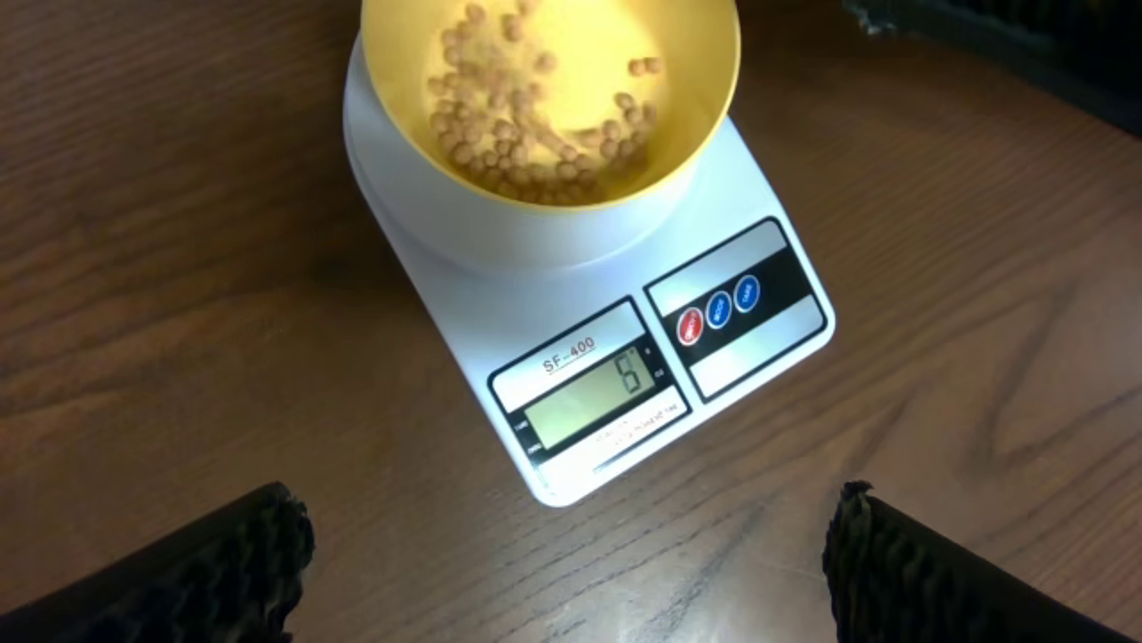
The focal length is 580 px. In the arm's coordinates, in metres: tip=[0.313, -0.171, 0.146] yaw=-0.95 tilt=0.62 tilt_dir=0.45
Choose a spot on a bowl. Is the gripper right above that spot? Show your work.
Bowl: at (600, 34)
Spot straight below the gripper: (530, 461)
Gap right in the picture: about 0.023 m
Gap up in the picture: about 0.164 m
Picture right, in the arm's axes = (cos(yaw), sin(yaw)) = (cos(-0.95), sin(-0.95)) = (0.582, -0.813)
Picture up, in the arm's axes = (-sin(yaw), cos(yaw)) = (0.813, 0.582)
Move = gap right * picture right + gap up * picture up = 0.023 * (0.582, -0.813) + 0.164 * (0.813, 0.582) = (0.147, 0.077) m
Target = tip + move = (0.313, -0.171) + (0.147, 0.077) = (0.460, -0.094) m
Distance to move = sqrt(0.147^2 + 0.077^2) = 0.166 m
Lined up (within 0.02 m)? 0.166 >= 0.02, so no
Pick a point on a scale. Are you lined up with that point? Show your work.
Scale: at (612, 340)
Spot straight below the gripper: (530, 461)
Gap right in the picture: about 0.032 m
Gap up in the picture: about 0.048 m
Picture right, in the arm's axes = (cos(yaw), sin(yaw)) = (cos(-0.95), sin(-0.95)) = (0.582, -0.813)
Picture up, in the arm's axes = (-sin(yaw), cos(yaw)) = (0.813, 0.582)
Move = gap right * picture right + gap up * picture up = 0.032 * (0.582, -0.813) + 0.048 * (0.813, 0.582) = (0.058, 0.002) m
Target = tip + move = (0.313, -0.171) + (0.058, 0.002) = (0.371, -0.169) m
Distance to move = sqrt(0.058^2 + 0.002^2) = 0.058 m
Lined up (within 0.02 m)? 0.058 >= 0.02, so no
